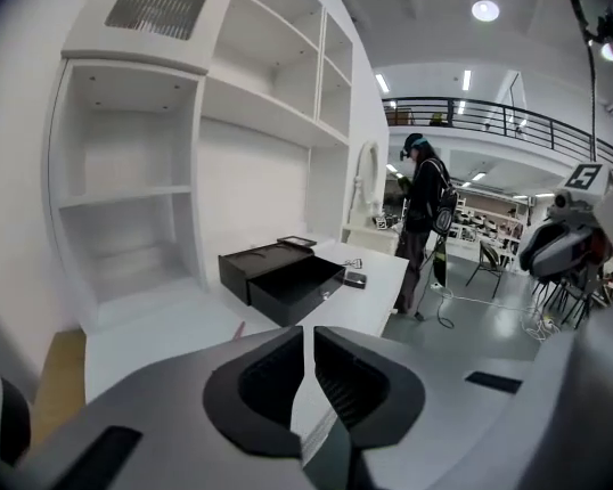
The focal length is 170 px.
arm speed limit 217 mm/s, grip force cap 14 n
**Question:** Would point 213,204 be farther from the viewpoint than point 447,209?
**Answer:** nope

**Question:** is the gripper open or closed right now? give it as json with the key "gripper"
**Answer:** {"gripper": "open"}

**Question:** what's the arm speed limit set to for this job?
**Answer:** the arm speed limit is 217 mm/s.

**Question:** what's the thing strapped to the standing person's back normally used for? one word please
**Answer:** carrying

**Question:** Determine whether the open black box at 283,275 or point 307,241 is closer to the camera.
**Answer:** the open black box at 283,275

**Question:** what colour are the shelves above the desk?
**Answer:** the shelves are white.

